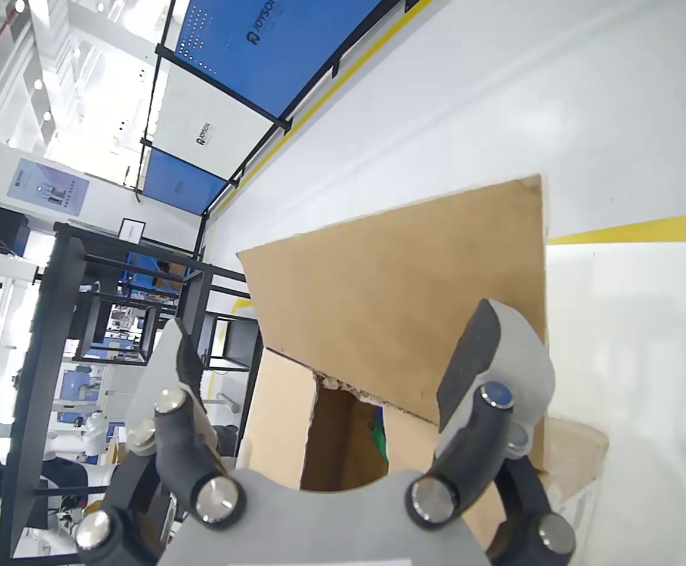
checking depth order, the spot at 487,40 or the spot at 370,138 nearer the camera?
spot at 487,40
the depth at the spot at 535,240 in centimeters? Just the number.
12.8
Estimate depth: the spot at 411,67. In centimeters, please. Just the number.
148.9
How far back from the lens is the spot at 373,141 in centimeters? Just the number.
157.8
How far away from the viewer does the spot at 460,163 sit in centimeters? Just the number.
111.8
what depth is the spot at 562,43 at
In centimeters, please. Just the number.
90.7
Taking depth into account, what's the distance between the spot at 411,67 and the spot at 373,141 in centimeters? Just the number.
42.1
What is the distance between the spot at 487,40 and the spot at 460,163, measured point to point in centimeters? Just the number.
57.4
